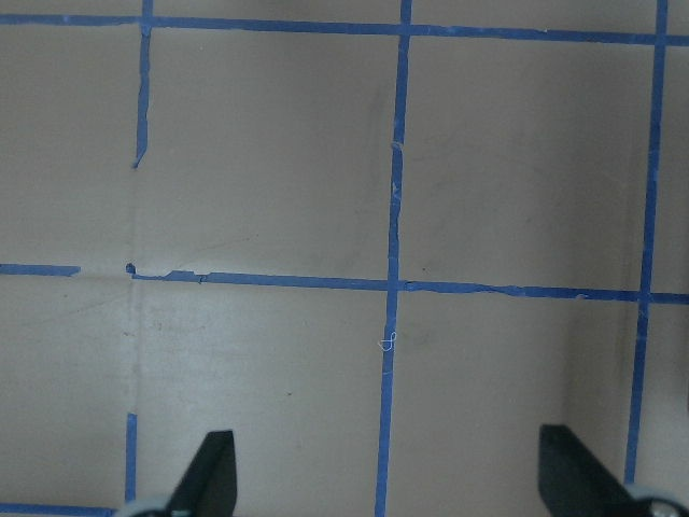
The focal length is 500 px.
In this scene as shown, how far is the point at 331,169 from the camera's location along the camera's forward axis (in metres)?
0.47

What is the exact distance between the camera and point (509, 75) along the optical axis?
18.30 inches

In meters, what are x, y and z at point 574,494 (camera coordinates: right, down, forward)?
(0.055, 0.059, 0.122)

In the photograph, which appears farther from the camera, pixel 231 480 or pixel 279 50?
pixel 279 50

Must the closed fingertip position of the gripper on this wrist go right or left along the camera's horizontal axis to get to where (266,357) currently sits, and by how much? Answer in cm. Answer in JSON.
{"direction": "left", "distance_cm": 9.2}

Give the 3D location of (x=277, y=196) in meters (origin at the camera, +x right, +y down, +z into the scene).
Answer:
(-0.070, -0.056, 0.473)

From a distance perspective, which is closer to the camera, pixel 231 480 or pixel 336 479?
pixel 231 480

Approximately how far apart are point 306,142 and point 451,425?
0.30 metres

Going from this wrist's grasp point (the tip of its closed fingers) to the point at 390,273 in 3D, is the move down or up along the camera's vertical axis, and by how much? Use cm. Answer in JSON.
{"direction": "up", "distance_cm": 4.3}

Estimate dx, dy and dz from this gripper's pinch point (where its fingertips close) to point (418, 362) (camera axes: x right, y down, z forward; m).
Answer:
(0.054, 0.043, 0.318)

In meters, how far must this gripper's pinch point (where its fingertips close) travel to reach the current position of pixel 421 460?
0.35

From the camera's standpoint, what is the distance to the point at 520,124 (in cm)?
46.7

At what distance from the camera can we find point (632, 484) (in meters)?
0.48

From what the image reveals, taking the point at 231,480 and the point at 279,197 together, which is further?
the point at 279,197

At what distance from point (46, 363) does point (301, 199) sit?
0.30 m

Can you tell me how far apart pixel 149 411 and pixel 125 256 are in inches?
6.00

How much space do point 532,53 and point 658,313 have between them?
27.4cm

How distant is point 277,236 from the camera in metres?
0.47

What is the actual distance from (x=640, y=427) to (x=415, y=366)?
224 mm

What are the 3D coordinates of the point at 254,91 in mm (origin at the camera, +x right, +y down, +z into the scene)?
(-91, -155, 469)

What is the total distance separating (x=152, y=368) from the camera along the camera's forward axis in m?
0.48

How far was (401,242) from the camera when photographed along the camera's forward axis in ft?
1.55

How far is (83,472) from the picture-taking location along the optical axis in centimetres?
48.7

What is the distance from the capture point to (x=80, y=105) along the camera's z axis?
47.1 centimetres

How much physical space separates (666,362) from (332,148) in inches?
14.92
